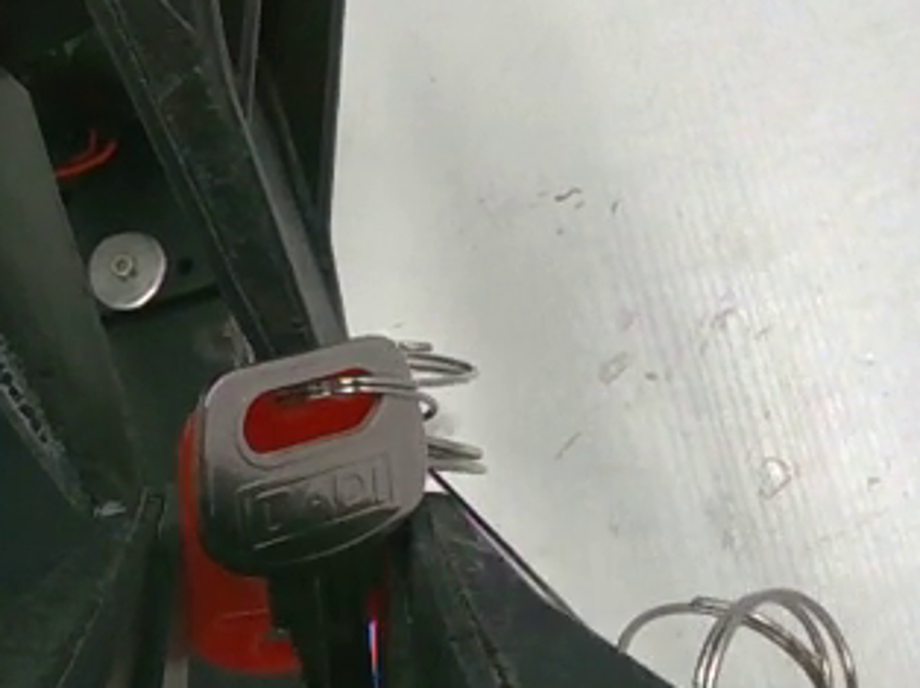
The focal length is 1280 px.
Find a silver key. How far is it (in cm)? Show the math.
Position in the image: (309, 499)
Endpoints: (200, 485), (422, 430)
Size in the image = sqrt((422 - 200)^2 + (485 - 430)^2) = 229 px
Actual size: about 2.2 cm
Distance = focal length * actual size / size in the image = 1280 * 2.2 / 229 = 12.3 cm
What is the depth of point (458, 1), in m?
0.46
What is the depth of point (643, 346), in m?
0.41
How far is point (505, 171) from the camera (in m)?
0.44
